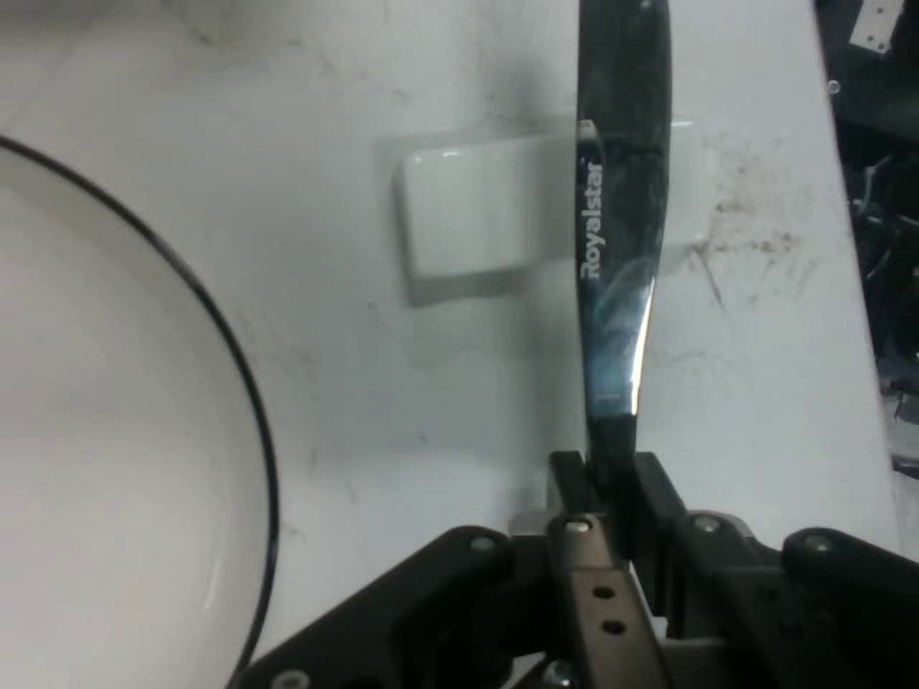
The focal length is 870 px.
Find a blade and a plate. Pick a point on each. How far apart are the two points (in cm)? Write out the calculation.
Blade: pixel (623, 61), depth ≈ 17.2 cm
Plate: pixel (138, 484), depth ≈ 22.2 cm
Offset in the image plane ≈ 14.6 cm
Depth offset = 22.2 - 17.2 = 5.0 cm
Total distance = sqrt(offset in the image plane^2 + depth offset^2) = sqrt(14.6^2 + 5.0^2) = 15.4 cm
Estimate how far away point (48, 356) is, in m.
0.219
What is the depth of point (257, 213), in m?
0.218
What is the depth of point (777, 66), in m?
0.219
